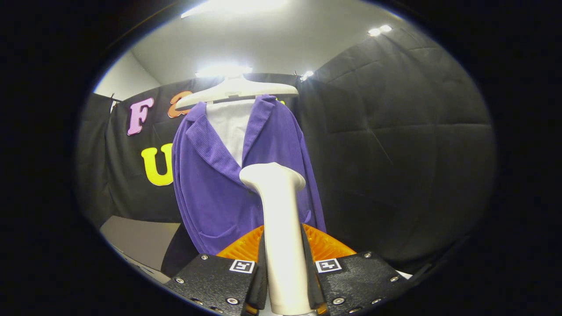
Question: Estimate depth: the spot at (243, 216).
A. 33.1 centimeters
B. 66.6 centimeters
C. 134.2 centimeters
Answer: A

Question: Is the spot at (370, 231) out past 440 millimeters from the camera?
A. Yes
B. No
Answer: A

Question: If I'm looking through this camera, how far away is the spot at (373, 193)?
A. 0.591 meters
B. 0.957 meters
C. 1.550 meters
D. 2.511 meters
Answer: A

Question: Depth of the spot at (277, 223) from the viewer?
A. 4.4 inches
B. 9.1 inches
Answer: A

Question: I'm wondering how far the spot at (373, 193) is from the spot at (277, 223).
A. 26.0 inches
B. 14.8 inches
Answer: A

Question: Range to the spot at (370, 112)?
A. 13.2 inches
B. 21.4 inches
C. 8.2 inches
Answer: B

